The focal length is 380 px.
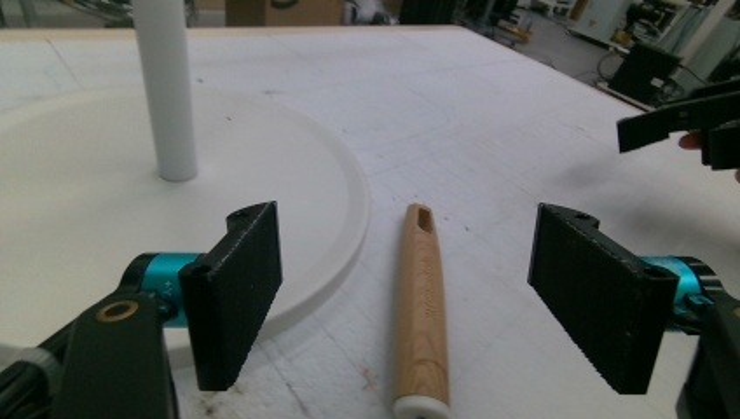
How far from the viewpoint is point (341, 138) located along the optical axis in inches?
11.41

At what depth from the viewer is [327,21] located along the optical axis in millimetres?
1919

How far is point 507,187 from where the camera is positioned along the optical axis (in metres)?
0.29

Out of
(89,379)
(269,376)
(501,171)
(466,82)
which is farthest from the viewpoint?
(466,82)

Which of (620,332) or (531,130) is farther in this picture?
(531,130)

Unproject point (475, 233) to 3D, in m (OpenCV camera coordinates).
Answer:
(0.066, 0.015, 0.239)

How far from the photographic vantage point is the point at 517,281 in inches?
8.42

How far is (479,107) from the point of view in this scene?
40.3cm

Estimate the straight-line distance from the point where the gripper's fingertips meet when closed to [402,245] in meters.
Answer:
0.09

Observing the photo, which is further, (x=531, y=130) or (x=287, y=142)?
(x=531, y=130)

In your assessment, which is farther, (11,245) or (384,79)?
(384,79)

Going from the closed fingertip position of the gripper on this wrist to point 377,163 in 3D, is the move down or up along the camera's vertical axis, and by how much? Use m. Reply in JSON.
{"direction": "up", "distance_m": 0.041}

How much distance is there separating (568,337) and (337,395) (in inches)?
4.80

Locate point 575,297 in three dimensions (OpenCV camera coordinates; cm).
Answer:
(4.6, 2.0, 8.5)

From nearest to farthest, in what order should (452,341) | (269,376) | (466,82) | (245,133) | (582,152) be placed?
(269,376) → (452,341) → (245,133) → (582,152) → (466,82)

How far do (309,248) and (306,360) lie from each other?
5.2cm

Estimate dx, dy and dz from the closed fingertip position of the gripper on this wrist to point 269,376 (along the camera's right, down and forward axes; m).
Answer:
(-0.048, 0.056, 0.030)

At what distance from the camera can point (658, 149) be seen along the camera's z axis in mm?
435

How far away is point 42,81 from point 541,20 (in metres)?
5.17

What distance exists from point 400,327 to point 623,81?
10.694 ft

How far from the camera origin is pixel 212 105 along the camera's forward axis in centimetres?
26.3

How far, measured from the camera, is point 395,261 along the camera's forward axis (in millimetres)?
205

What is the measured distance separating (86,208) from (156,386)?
0.535ft

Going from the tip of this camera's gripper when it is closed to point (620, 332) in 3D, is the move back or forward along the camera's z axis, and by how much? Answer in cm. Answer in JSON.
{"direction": "back", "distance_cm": 4.2}

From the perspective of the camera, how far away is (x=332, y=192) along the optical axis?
220mm

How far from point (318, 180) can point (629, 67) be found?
3.20 m

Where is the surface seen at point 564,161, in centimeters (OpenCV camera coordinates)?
(18.0, -4.4, 35.0)
